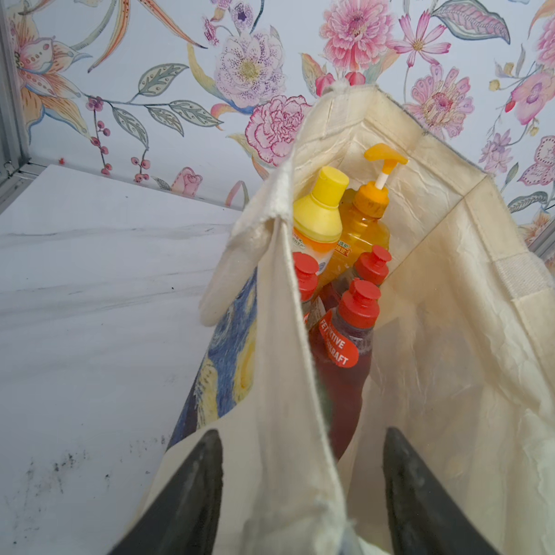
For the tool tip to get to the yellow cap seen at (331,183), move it 1 inch to the right, 1 inch up and 8 inches forward.
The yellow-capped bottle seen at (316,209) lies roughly 8 inches from the fingertips.
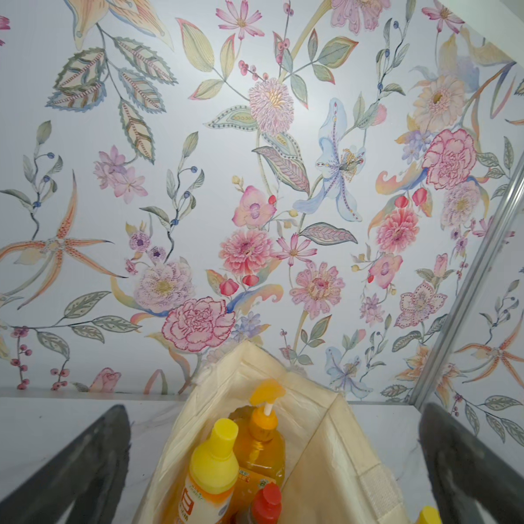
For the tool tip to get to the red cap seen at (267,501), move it 0 inches to the left, 10 inches down and 4 inches forward.
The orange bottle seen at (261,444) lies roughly 13 inches from the fingertips.
